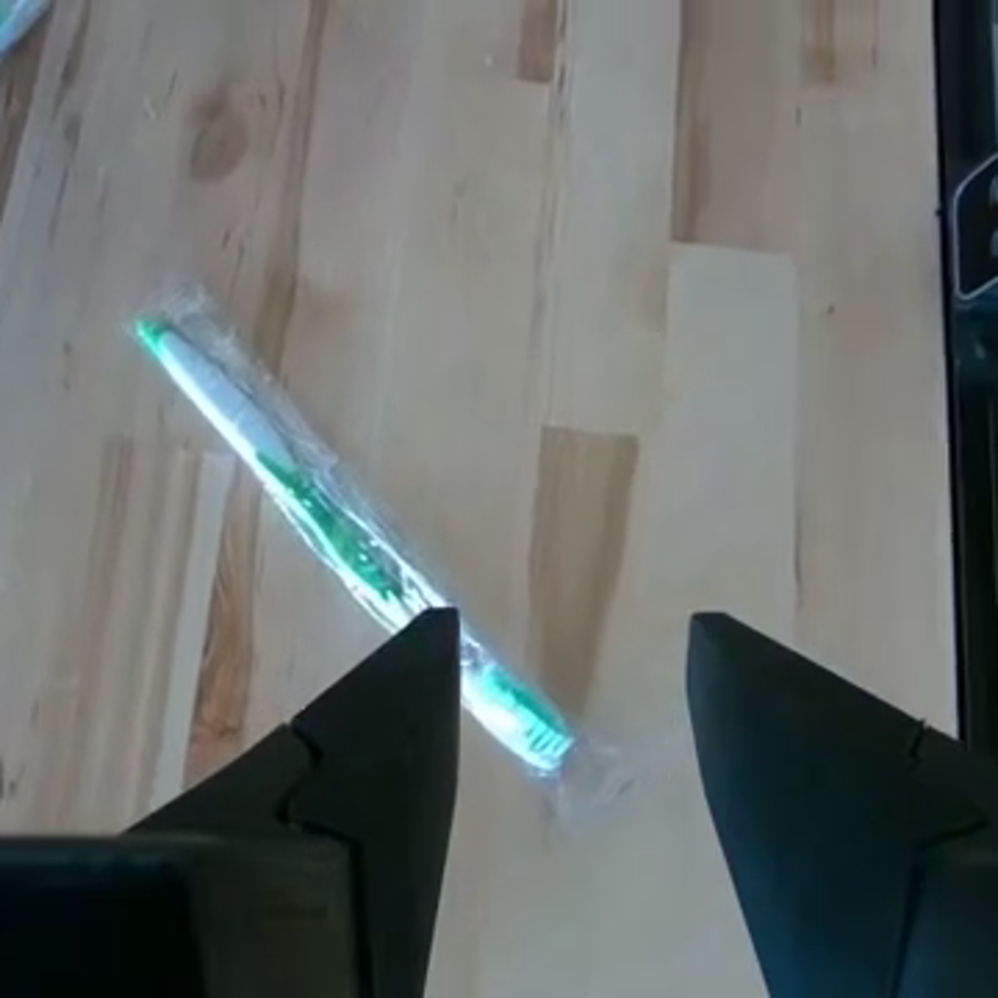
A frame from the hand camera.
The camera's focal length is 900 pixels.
What depth would a depth sensor at the camera report for the wrapped green toothbrush seen at (322, 528), in inches? Reply in plain English.
About 10.4 inches.

Left of the end effector or right of it, where's the wrapped green toothbrush seen at (322, 528)? Reply in plain English.
From what I can see, left.

